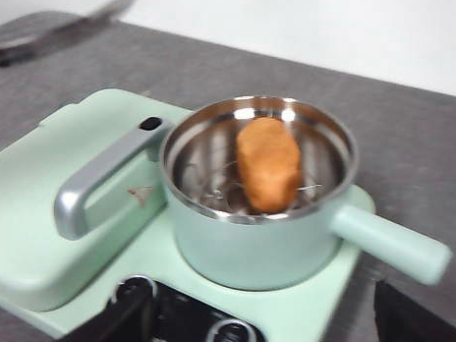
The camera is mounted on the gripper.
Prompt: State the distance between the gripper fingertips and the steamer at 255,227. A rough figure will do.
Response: 178 millimeters.

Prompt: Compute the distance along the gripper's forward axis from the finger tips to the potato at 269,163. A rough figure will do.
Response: 227 millimeters.

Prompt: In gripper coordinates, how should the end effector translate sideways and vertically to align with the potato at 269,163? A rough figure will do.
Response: Right: 5 millimeters and down: 33 millimeters.

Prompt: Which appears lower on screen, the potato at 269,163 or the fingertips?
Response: The fingertips.

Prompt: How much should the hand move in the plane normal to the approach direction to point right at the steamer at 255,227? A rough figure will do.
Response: Left: 6 millimeters and down: 60 millimeters.

